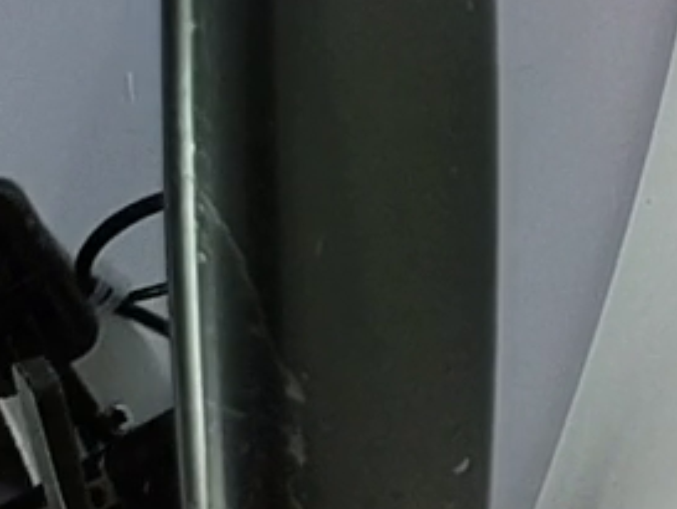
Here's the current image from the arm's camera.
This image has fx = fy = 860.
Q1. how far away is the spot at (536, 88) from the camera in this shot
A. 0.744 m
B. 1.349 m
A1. A

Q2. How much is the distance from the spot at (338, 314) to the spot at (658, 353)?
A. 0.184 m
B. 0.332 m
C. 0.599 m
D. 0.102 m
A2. C

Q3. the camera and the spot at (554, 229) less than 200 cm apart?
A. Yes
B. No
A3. A

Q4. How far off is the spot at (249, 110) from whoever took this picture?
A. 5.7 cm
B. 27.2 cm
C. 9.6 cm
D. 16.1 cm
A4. A

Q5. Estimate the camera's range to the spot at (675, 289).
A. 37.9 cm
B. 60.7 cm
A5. B

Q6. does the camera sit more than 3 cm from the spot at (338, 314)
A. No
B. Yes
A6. B

